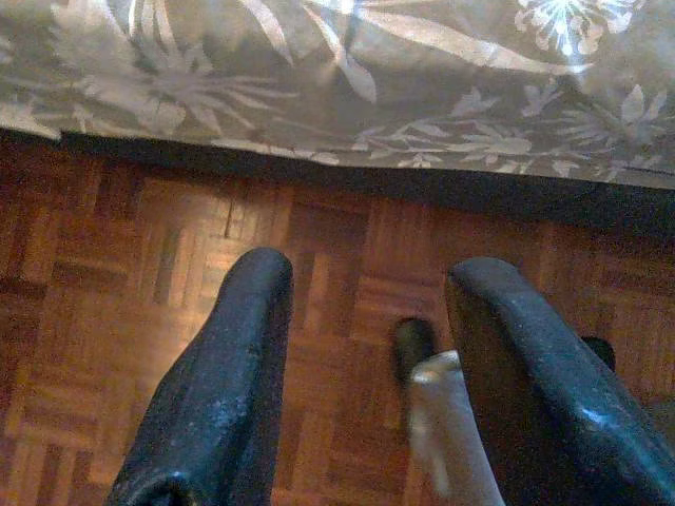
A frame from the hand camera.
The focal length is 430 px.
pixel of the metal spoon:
Not in the image
the parquet floor @ column 126, row 265 depth from viewpoint:
0.698 m
